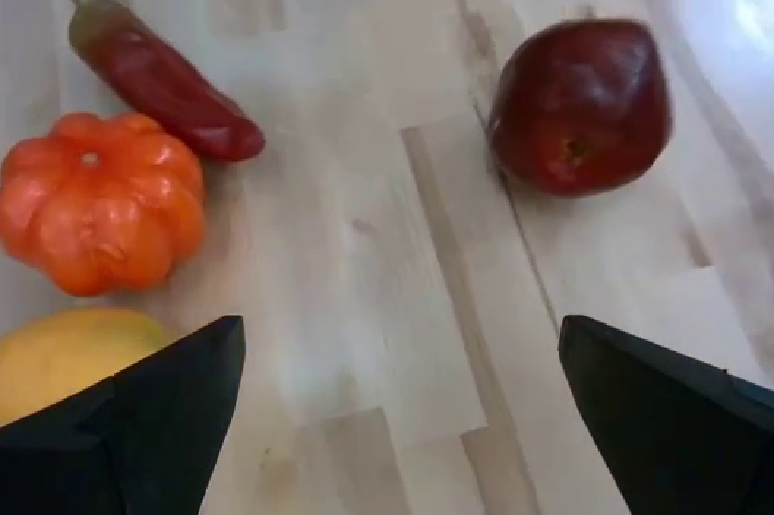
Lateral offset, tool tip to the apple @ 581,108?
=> 2.8in to the right
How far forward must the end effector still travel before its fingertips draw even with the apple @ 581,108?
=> Approximately 3.8in
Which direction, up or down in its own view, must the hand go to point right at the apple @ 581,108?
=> Up
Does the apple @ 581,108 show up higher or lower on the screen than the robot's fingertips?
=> Higher
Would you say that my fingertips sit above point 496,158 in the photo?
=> No
